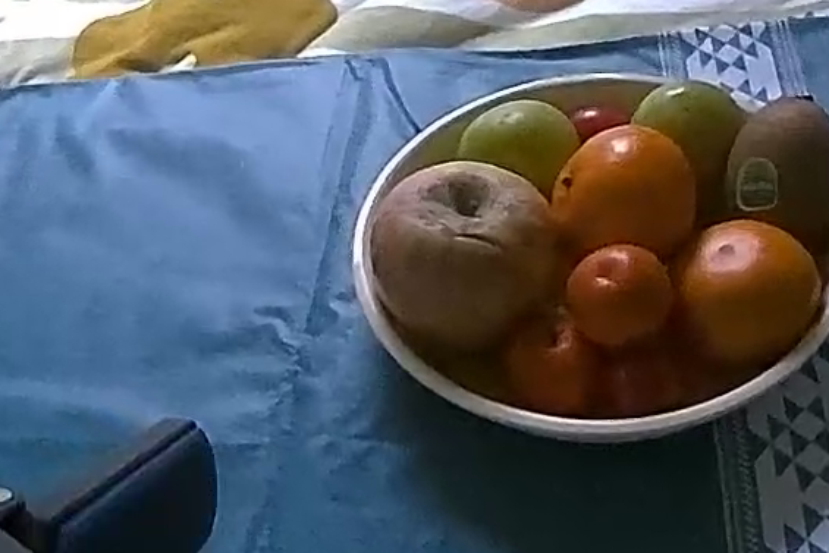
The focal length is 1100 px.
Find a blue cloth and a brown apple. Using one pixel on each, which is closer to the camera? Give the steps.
Blue cloth: at (192, 269), depth ≈ 47.5 cm
Brown apple: at (464, 254), depth ≈ 38.2 cm
Comparison: 38.2 < 47.5
Answer: brown apple
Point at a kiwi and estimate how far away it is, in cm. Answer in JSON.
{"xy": [787, 159], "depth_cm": 42.2}
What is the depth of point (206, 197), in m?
0.511
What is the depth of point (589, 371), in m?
0.384
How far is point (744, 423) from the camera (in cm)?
39.9
